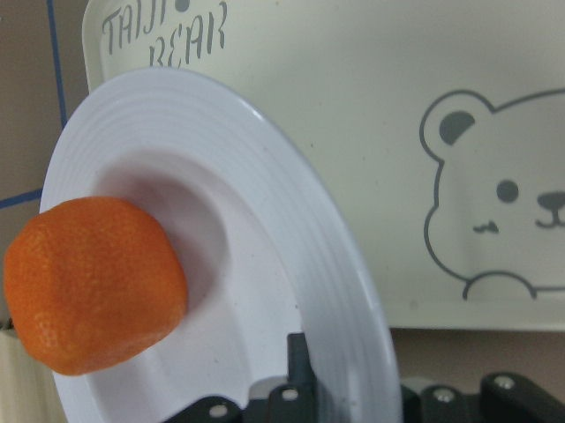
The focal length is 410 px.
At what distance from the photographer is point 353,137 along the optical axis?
22.8 cm

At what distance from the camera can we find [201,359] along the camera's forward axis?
0.194m

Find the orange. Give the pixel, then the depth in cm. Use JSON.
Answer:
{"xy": [93, 296], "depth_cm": 14.8}

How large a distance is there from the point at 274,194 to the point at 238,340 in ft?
0.276

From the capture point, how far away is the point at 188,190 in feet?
0.529

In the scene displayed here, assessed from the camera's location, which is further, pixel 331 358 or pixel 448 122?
pixel 448 122

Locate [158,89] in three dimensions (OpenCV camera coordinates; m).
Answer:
(-0.042, -0.041, 0.138)

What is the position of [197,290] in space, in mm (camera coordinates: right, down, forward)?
(-39, 35, 184)

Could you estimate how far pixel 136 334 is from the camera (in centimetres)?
16.4

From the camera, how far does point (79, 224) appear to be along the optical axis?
158 millimetres

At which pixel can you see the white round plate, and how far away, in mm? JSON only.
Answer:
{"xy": [291, 263], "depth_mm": 125}

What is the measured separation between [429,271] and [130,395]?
0.552ft

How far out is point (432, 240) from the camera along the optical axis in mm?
209

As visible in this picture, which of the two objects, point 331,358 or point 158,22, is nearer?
point 331,358

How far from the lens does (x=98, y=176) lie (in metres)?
0.173

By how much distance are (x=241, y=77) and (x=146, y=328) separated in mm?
170

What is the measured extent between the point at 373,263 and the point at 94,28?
11.71 inches

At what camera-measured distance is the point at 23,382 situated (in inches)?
16.99

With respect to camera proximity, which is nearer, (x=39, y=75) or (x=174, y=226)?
(x=174, y=226)

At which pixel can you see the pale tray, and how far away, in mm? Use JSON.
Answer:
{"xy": [353, 106], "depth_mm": 226}
